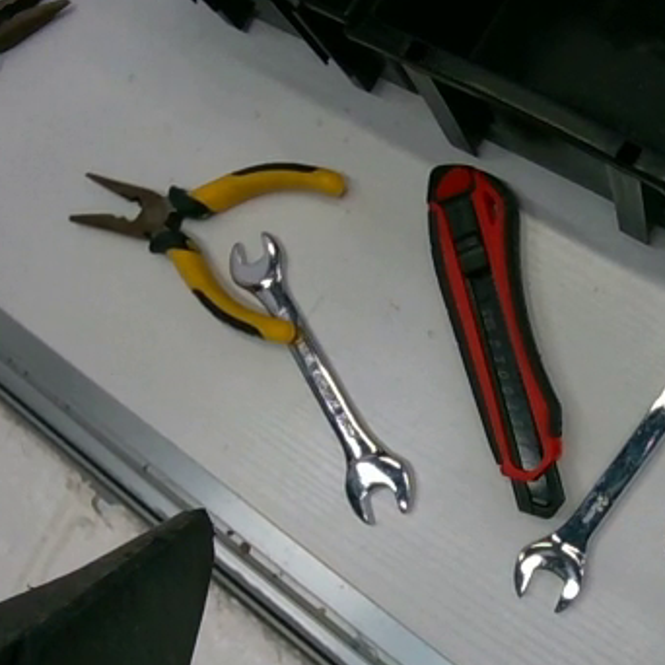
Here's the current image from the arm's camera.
- Between the small silver wrench at (560, 553) and the red-black utility knife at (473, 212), which sits closer to the tool tip?
= small silver wrench
